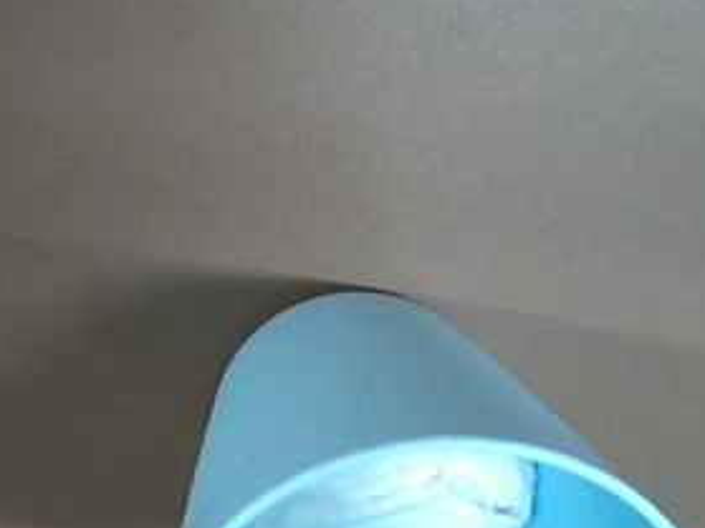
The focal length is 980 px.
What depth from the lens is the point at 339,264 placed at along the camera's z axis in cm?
19.7

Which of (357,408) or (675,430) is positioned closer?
(357,408)

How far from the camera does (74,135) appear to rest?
182 mm

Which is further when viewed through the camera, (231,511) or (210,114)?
(210,114)

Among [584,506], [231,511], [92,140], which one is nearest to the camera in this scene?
[231,511]

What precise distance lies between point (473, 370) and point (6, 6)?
0.342 ft

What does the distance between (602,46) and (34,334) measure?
0.122 metres

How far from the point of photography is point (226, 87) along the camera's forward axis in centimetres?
18.3

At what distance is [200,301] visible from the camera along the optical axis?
7.72 inches

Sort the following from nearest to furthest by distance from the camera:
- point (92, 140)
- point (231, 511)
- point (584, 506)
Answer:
point (231, 511) < point (584, 506) < point (92, 140)

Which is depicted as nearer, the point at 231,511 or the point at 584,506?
the point at 231,511

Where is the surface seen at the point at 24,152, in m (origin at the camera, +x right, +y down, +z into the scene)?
(-0.063, -0.022, 0.182)

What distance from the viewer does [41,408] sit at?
0.199 m

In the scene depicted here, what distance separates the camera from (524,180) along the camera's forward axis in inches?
7.75

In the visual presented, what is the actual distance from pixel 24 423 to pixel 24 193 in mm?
51

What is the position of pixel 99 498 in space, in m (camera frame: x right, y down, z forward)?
(-0.056, 0.052, 0.208)

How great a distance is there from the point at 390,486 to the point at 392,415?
6.0 cm

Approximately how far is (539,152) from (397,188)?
2.7cm

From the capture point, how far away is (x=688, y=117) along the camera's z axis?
0.197 metres

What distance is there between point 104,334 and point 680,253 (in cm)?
11.6

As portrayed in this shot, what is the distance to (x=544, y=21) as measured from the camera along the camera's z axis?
187mm

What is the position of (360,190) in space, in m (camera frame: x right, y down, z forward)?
(0.001, -0.014, 0.193)

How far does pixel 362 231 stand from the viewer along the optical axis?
0.642 ft
